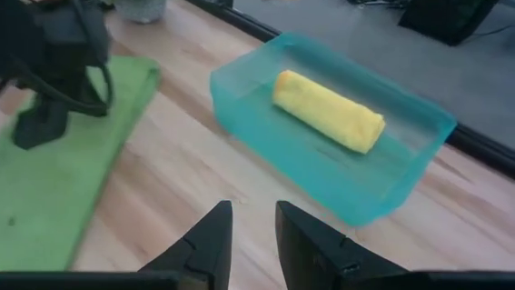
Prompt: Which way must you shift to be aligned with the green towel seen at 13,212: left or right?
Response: Left

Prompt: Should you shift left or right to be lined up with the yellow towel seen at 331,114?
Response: Right

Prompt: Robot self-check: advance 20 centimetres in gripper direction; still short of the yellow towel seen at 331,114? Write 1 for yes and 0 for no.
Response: 1

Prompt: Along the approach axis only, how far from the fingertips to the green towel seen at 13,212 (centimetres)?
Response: 17.1 centimetres

